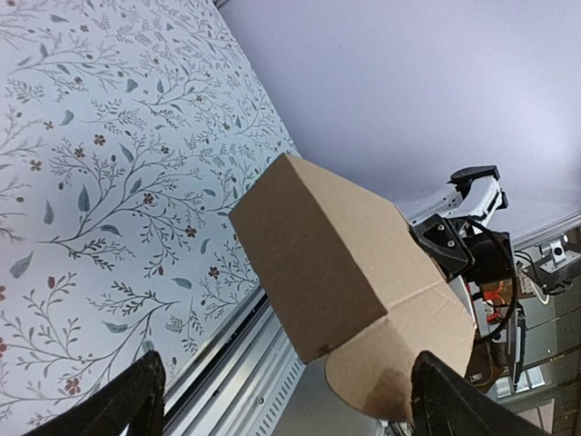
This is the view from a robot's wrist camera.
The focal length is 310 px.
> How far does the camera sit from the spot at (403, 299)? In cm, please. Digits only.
13.3
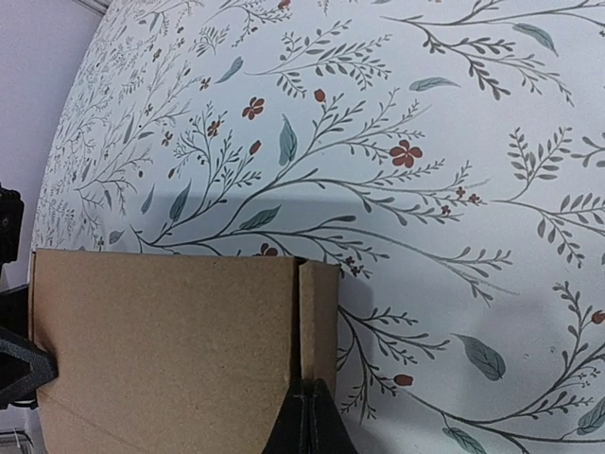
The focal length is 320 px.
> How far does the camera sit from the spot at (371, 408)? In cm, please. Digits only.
12.7
